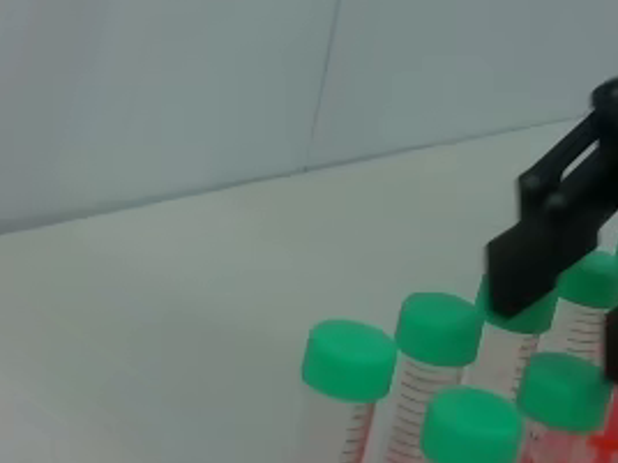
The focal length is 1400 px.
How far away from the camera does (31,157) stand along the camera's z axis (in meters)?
0.629

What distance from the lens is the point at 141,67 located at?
25.81 inches

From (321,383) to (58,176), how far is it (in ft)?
1.175

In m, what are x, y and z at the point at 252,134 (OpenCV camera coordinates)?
(-0.030, -0.051, 0.736)

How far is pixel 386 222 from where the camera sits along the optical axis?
0.736 m

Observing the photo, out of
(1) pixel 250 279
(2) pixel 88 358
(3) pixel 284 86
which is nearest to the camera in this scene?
(2) pixel 88 358

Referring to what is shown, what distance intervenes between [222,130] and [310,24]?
0.074 meters

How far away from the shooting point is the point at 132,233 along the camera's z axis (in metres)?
0.659

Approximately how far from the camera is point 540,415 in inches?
12.67

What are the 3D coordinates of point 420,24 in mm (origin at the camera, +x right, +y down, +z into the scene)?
(64, -119, 805)

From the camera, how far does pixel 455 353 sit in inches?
13.24

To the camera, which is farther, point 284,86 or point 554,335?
point 284,86

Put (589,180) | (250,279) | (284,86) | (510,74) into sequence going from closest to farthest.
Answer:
(589,180) → (250,279) → (284,86) → (510,74)

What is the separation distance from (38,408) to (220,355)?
9.0 cm

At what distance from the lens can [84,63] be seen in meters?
0.629

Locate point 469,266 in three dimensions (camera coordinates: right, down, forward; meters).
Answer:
(0.080, 0.017, 0.704)

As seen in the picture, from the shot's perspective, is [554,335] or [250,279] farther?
[250,279]

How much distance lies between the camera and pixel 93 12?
0.621m

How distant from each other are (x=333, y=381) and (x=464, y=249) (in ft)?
1.376

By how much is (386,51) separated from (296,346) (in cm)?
26.2

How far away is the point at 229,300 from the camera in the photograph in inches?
24.07

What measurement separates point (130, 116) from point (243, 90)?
7.5 centimetres
